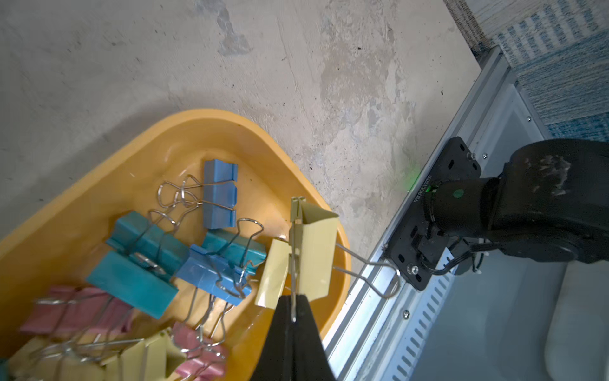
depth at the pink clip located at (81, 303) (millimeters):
139
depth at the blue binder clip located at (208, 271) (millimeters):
146
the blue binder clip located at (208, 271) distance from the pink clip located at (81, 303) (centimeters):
8
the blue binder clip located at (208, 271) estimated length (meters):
0.05
